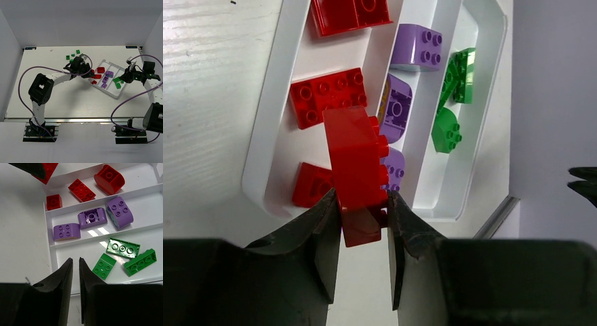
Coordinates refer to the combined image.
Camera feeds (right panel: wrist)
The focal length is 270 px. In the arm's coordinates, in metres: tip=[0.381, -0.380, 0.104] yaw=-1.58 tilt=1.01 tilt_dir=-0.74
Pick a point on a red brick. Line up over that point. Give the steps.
Red brick: at (356, 163)
Where the gripper would land: (298, 175)
Gap right in the image ≈ -0.025 m, after correcting for the viewing angle (in raw pixels, the point is right of the landing spot)
Gap up in the image ≈ 0.025 m
Image right, in the arm's axes = (cos(yaw), sin(yaw)) = (cos(-1.58), sin(-1.58)) = (-0.009, -1.000)
Image up, in the arm's axes = (-sin(yaw), cos(yaw)) = (1.000, -0.009)
Move = gap right × image right + gap up × image up = -0.025 × (-0.009, -1.000) + 0.025 × (1.000, -0.009) = (0.025, 0.025) m
Target = tip + move = (0.381, -0.380) + (0.025, 0.025) = (0.406, -0.355) m
Length of the move = √(0.025² + 0.025²) = 0.035 m
Lined up already (within 0.02 m)? 0.035 ≥ 0.02, so no
